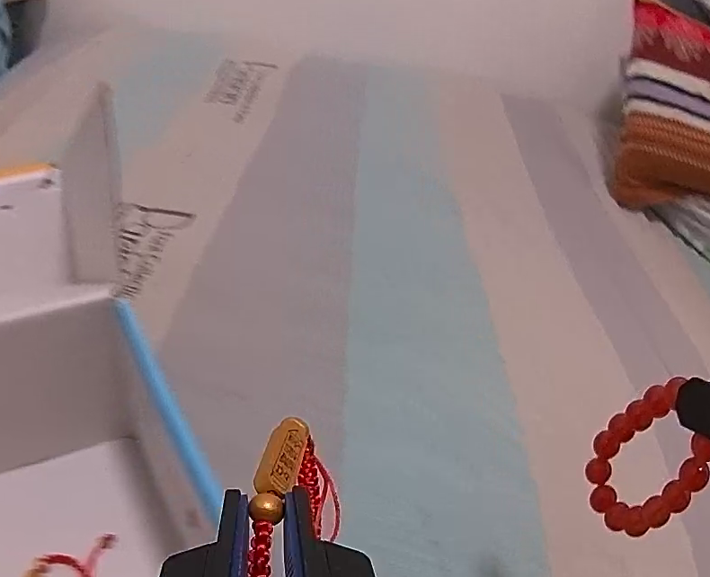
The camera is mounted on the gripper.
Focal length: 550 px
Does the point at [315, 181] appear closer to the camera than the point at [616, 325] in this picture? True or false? false
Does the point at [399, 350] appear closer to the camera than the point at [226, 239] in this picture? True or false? true
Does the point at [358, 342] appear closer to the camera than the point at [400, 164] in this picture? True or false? true
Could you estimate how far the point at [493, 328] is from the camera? roughly 53.7 cm
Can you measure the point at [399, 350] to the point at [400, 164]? roughly 43.2 cm
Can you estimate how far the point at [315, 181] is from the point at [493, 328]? roughly 32.4 cm
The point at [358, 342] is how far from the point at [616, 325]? roughly 33.5 cm
